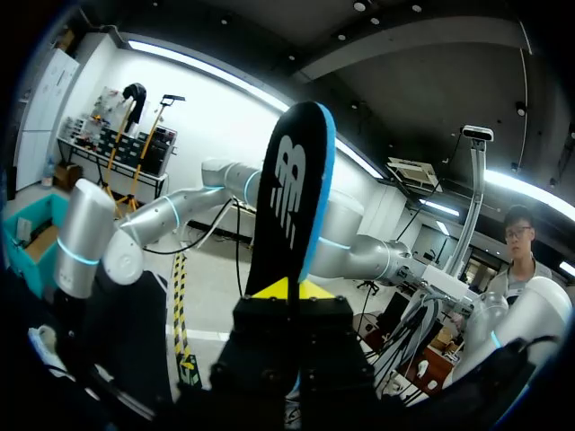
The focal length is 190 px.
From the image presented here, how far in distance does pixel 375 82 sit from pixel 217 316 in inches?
151.92

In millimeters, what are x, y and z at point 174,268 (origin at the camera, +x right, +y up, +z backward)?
(-1307, -645, -1755)

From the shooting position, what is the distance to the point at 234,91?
103.78 inches

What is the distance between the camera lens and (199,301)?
1528 millimetres

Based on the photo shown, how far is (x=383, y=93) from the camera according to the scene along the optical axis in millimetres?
2580

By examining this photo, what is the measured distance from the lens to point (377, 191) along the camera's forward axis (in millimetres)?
4764

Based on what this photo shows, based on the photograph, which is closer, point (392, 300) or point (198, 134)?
point (392, 300)

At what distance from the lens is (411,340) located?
38.6 centimetres

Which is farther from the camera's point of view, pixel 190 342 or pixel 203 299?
pixel 203 299

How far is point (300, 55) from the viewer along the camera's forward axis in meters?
2.29

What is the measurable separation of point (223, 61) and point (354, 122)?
9.073 feet

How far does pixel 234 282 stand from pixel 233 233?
1.35 metres

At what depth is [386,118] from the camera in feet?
10.73

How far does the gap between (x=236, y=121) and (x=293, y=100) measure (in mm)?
1018

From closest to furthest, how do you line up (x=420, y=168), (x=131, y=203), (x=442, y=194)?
(x=131, y=203) → (x=420, y=168) → (x=442, y=194)

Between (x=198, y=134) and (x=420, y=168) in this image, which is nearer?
(x=198, y=134)

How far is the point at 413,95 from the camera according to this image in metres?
2.15

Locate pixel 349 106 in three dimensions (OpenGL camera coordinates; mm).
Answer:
(1181, 2128, -3288)

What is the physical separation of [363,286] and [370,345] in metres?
3.53

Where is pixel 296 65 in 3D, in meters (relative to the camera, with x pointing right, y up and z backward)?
(0.085, 2.325, -2.373)

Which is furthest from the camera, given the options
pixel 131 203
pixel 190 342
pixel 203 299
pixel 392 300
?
pixel 131 203

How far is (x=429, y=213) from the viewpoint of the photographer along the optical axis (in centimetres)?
514.4

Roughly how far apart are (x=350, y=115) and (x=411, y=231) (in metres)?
4.95
